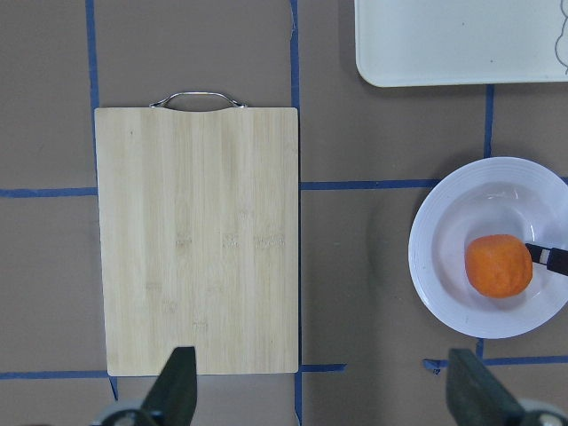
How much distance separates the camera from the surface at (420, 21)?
19.5 inches
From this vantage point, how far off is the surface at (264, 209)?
20.2 inches
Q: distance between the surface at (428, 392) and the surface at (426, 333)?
3.3 inches
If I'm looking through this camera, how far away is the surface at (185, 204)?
20.1 inches
